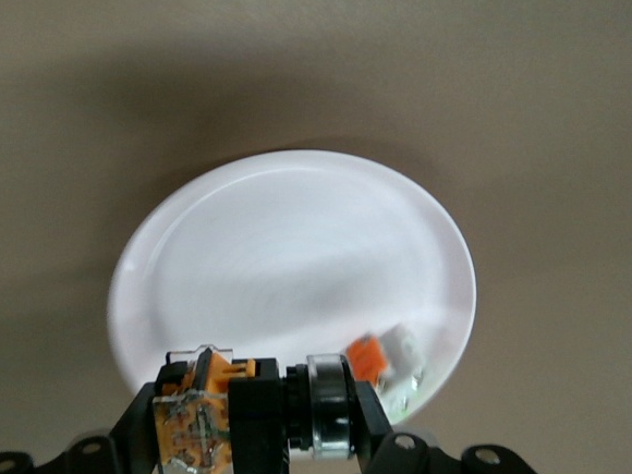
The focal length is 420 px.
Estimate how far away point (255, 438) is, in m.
0.134
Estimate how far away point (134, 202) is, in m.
0.206
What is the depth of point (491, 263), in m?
0.238
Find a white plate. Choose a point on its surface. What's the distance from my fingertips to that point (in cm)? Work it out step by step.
Where the fingertips would meet: at (257, 397), depth ≈ 16.4 cm
White plate: at (284, 255), depth ≈ 22.0 cm
Forward = object depth - fingertip depth = 22.0 - 16.4 = 5.6 cm
Right of the fingertips ≈ 1.0 cm
Down from the fingertips ≈ -5.4 cm
Total distance = sqrt(forward^2 + right^2 + down^2) = sqrt(5.6^2 + 1.0^2 + (-5.4)^2) = 7.8 cm
